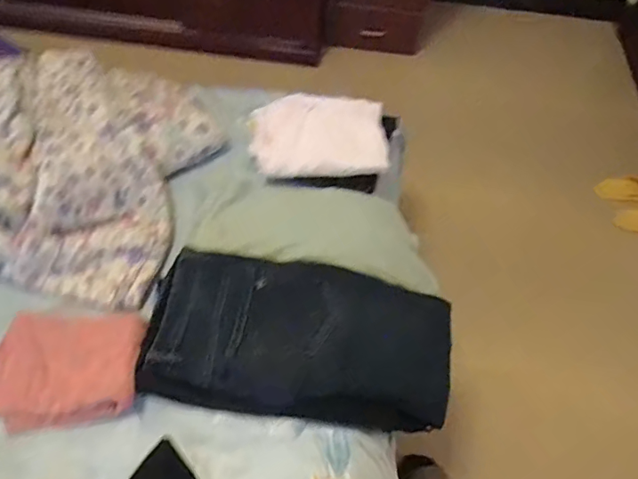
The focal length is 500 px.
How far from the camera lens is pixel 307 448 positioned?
798 millimetres

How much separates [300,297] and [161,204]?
36.5 cm

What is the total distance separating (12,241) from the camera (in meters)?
0.90

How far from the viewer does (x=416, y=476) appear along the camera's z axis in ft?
3.87

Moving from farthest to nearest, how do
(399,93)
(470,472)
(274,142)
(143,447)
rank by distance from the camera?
(399,93)
(470,472)
(274,142)
(143,447)

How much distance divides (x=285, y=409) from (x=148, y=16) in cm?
167.8

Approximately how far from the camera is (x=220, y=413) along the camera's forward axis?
825 mm

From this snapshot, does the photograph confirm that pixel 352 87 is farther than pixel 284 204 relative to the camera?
Yes

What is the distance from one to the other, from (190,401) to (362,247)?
46.3cm

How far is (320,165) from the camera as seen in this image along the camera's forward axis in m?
1.03

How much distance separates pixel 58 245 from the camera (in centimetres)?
91.5

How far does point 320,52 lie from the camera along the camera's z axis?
205.7cm

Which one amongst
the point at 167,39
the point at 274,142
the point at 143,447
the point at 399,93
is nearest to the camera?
the point at 143,447

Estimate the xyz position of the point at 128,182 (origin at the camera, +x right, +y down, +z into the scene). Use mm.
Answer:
(-373, -112, 985)

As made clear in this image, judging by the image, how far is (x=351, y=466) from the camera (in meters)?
0.78

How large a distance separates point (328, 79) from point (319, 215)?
1240 millimetres

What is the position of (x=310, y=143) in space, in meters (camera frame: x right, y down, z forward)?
(-0.017, -0.197, 1.039)

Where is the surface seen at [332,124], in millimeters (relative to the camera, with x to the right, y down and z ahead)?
(28, -238, 1039)

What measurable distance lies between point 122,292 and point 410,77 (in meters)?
1.61

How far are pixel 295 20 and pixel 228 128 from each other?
106.3 cm

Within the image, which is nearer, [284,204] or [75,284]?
[75,284]

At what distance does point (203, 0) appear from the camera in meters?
1.89

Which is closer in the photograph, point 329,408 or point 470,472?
point 329,408
